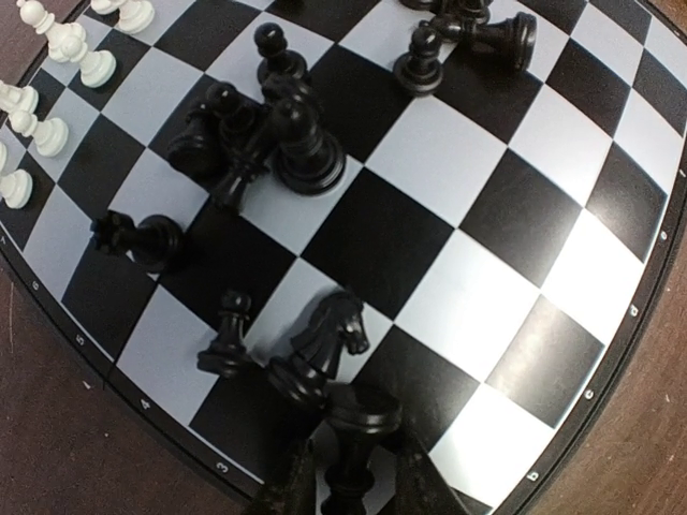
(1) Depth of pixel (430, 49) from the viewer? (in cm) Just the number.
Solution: 8.1
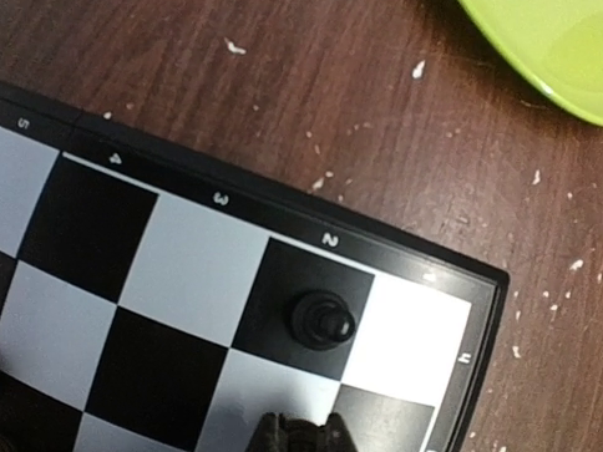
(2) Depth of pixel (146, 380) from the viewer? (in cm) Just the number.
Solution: 10.0
